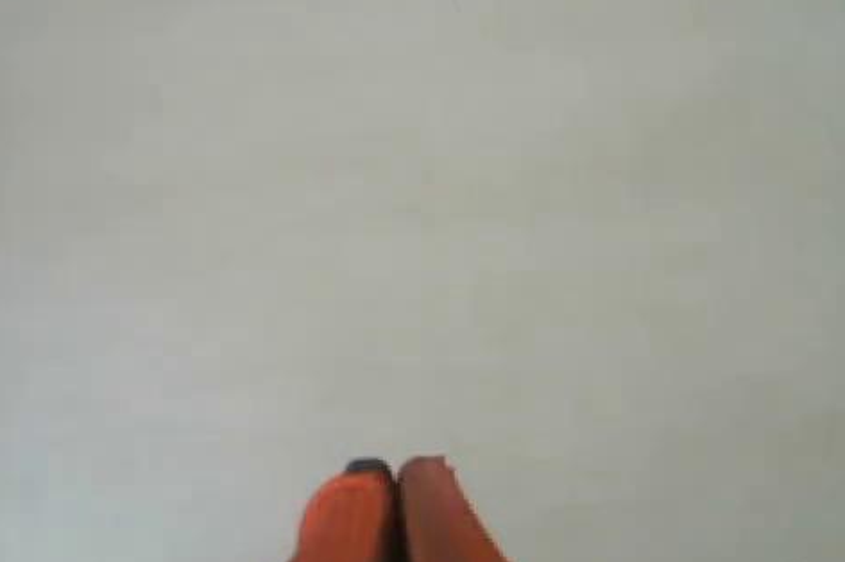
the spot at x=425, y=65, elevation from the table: 0 centimetres.
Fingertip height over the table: 21 centimetres.
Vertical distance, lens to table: 33 centimetres.
